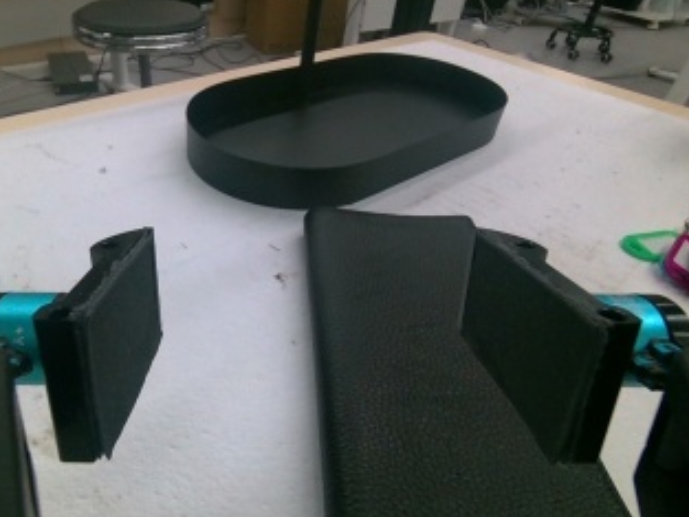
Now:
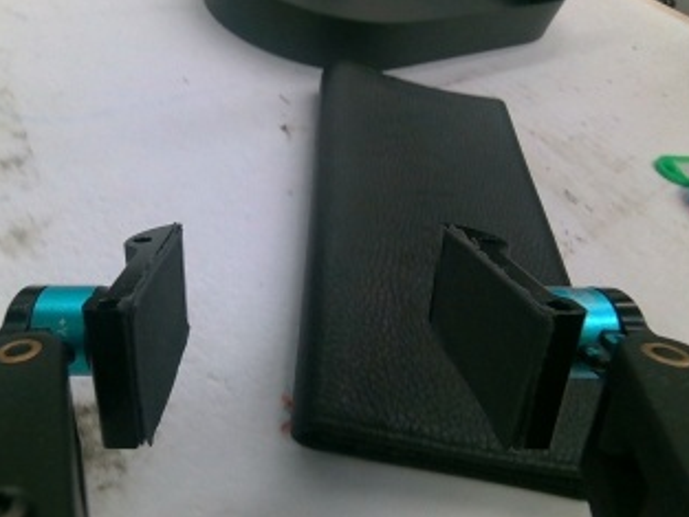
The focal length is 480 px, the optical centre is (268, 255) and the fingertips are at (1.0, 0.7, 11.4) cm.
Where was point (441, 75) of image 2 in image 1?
[410, 195]
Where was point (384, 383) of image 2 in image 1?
out of view
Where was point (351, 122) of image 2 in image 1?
[337, 264]
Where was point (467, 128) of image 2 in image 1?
[443, 248]
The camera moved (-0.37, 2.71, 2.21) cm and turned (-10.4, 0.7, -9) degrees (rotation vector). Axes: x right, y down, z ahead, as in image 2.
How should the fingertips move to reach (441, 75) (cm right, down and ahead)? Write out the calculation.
In image 1: (410, 195)
Lens distortion: small
Corrected for the turn = (410, 195) rotated by (10.4, -0.7, 9) degrees = (423, 128)
Parallax in y = 128 - 75 = 53 px
Pixels from centre = 128 - 255 = -127 px
Depth = (focal length × move down - pixels from centre × move ahead) / parallax = (480 × 2.71 - (-127) × 2.21) / 53 = (1300.8 - (-280.67)) / 53 = 1581.47 / 53 = 29.8 cm
Right of the camera = (x - centre x) × depth / focal length = (441 - 268) × 29.8 / 480 = 10.7 cm
Down from the camera = (y - centre y) × depth / focal length = (75 - 255) × 29.8 / 480 = -11.2 cm
Offset = (right, down, depth) - fingertips = (10.7, -11.2, 29.8) - (1.0, 0.7, 11.4) = (9.7, -11.9, 18.4) cm
Between the fingers? no
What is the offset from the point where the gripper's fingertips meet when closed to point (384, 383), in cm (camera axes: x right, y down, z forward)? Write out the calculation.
In image 1: out of view, so can't triangulate
Estimated depth ≈ 13.7 cm
Right of the camera = (x - centre x) × depth / focal length = (384 - 268) × 13.7 / 480 = 3.3 cm
Down from the camera = (y - centre y) × depth / focal length = (383 - 255) × 13.7 / 480 = 3.7 cm
Offset = (right, down, depth) - fingertips = (3.3, 3.7, 13.7) - (1.0, 0.7, 11.4) = (2.3, 3.0, 2.3) cm
Between the fingers? no
